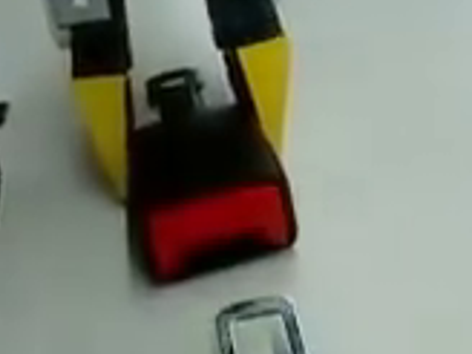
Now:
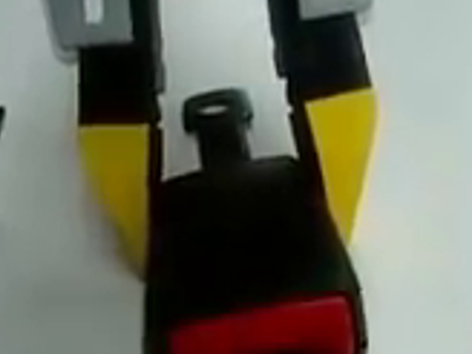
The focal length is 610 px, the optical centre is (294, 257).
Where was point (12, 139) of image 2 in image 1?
[15, 123]
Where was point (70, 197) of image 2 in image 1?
[65, 158]
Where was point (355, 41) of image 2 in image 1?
[268, 6]
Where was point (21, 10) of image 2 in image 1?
[16, 25]
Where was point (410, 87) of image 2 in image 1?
[347, 61]
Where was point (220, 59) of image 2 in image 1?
[189, 53]
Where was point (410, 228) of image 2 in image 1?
[337, 156]
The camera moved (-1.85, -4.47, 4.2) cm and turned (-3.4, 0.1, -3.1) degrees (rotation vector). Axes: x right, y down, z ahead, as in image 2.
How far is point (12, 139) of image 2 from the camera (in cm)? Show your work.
In image 1: (15, 123)
Lens distortion: too large to triangulate
Depth ~ 25.8 cm
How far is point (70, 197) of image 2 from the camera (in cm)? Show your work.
In image 1: (65, 158)
Lens distortion: too large to triangulate
Depth ~ 22.2 cm
